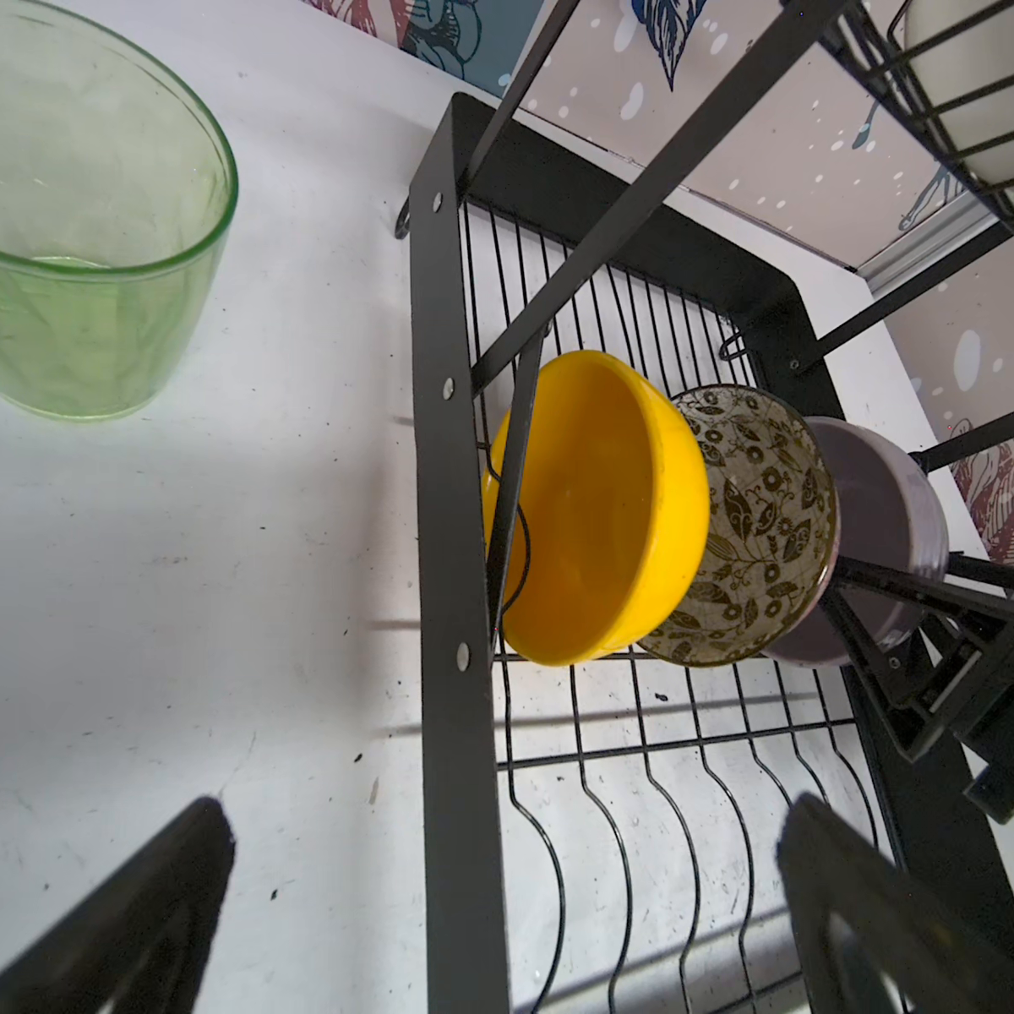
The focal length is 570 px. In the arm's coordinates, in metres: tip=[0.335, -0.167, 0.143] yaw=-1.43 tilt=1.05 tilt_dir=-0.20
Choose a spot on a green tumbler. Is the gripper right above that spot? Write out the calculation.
Green tumbler: pixel (35, 156)
Going straight down, the gripper lands at: (297, 825)
Gap right in the image ≈ -0.122 m
Gap up in the image ≈ 0.175 m
Image right, in the arm's axes = (cos(yaw), sin(yaw)) = (cos(-1.43), sin(-1.43)) = (0.140, -0.990)
Image up, in the arm's axes = (-sin(yaw), cos(yaw)) = (0.990, 0.140)
Move = gap right * image right + gap up * image up = -0.122 * (0.140, -0.990) + 0.175 * (0.990, 0.140) = (0.156, 0.145) m
Target = tip + move = (0.335, -0.167) + (0.156, 0.145) = (0.491, -0.022) m
Distance to move = sqrt(0.156^2 + 0.145^2) = 0.213 m
Lined up (within 0.02 m)? 0.213 >= 0.02, so no
